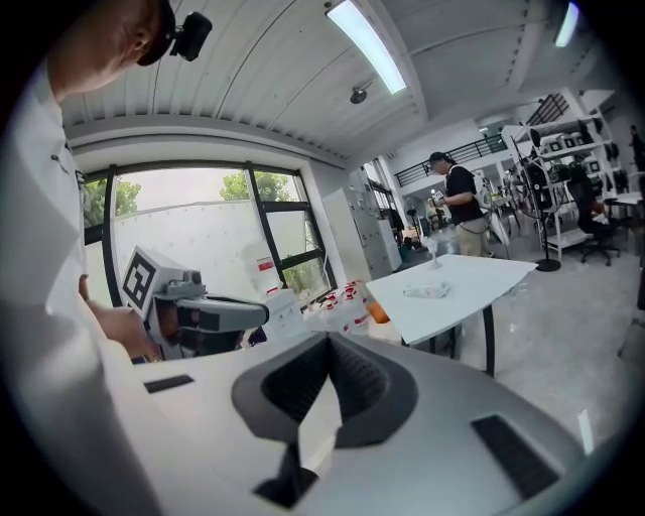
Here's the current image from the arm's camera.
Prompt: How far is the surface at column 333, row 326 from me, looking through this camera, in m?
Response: It's 1.538m away.

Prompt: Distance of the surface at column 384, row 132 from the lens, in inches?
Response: Looks like 93.8in.

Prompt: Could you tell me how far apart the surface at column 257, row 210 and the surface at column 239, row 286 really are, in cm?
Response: About 98.0cm.

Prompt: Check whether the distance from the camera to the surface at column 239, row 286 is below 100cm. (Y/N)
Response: N.

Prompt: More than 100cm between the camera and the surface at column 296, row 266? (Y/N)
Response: Y.

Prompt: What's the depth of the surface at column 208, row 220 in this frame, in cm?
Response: That's 141.0cm.

